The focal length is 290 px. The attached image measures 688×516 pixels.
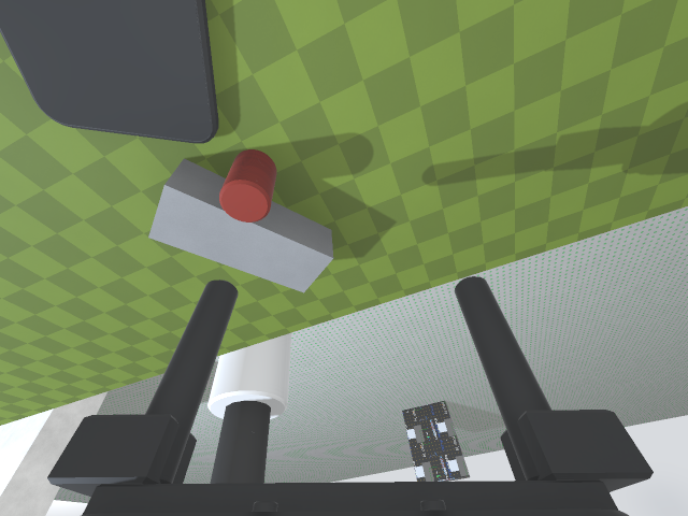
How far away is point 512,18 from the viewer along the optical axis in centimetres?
12.4

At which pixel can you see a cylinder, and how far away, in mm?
(248, 186), 129 mm

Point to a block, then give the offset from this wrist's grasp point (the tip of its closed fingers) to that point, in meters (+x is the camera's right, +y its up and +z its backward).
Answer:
(234, 243), offset (-0.061, 0.020, -0.036)

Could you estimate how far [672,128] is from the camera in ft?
0.54

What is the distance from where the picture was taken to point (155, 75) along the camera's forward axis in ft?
0.40

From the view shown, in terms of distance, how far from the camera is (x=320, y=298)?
0.794ft

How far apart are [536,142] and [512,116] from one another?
0.081 feet

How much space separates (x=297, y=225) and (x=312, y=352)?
144.2 centimetres

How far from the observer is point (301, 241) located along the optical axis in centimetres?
16.6

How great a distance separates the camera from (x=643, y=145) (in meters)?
0.17

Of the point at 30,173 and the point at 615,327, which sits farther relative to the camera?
the point at 615,327

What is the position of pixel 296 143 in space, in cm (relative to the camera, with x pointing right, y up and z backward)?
(-2.5, 6.0, -15.3)

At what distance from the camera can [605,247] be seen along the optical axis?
1150mm

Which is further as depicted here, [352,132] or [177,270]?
[177,270]

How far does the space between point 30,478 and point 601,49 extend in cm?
154.6

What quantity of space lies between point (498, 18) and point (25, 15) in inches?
7.22

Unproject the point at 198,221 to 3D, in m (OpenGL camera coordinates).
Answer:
(-0.075, 0.018, -0.149)

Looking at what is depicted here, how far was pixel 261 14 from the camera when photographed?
11.7cm

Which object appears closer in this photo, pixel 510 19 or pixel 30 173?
pixel 510 19
